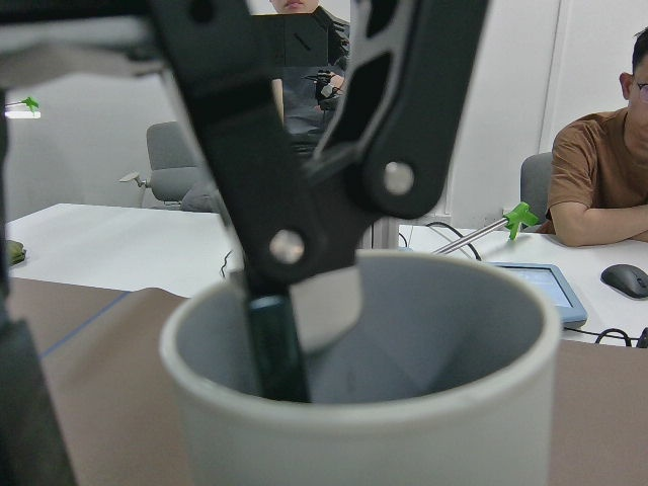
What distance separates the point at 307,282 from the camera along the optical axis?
9.7 cm

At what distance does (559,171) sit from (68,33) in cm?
132.5

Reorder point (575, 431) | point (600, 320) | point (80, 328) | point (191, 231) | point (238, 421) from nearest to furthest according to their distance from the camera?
point (238, 421) → point (575, 431) → point (80, 328) → point (600, 320) → point (191, 231)

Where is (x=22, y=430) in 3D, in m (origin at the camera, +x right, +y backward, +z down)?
(-0.063, -0.096, 0.039)

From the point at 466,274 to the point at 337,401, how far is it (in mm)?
57

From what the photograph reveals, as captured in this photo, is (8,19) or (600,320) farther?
(600,320)

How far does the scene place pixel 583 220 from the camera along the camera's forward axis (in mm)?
1130

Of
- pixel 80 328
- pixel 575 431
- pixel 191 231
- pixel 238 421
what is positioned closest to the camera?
pixel 238 421

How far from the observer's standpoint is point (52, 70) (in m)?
0.096

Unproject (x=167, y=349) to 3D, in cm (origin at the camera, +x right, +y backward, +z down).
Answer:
(-3.3, -9.7, 2.2)

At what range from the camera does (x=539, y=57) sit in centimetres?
216.0

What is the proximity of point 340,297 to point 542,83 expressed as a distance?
245.0 cm

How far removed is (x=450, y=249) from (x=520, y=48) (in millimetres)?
1577

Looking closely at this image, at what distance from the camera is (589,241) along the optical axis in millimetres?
1141

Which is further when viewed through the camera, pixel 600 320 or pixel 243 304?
pixel 600 320

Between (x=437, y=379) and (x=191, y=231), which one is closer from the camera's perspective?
(x=437, y=379)

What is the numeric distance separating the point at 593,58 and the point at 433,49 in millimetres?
2480

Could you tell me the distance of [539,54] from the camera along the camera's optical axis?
2155mm

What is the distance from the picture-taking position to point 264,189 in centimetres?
9.5

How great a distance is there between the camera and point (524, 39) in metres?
2.147

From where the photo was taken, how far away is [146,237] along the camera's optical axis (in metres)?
1.277

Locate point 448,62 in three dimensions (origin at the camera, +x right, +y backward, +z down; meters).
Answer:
(0.026, -0.097, -0.037)

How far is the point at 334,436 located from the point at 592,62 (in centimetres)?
253.2
